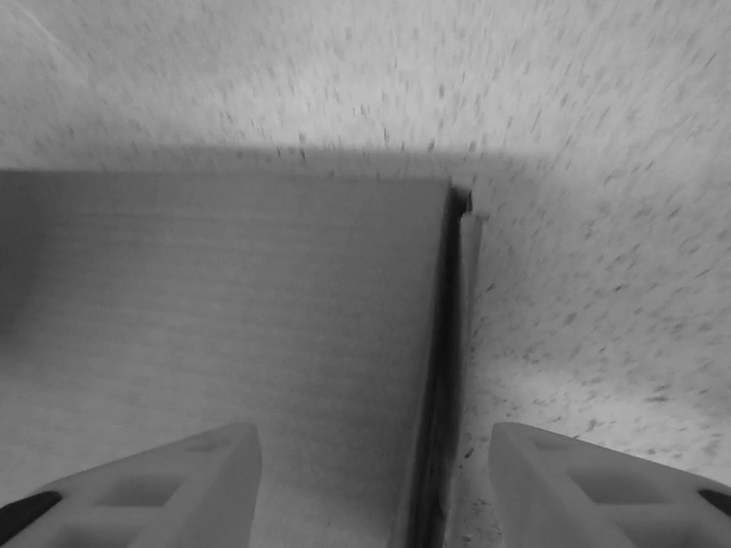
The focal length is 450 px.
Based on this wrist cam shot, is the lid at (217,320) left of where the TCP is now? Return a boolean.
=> True
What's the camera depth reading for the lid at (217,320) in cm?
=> 16.2
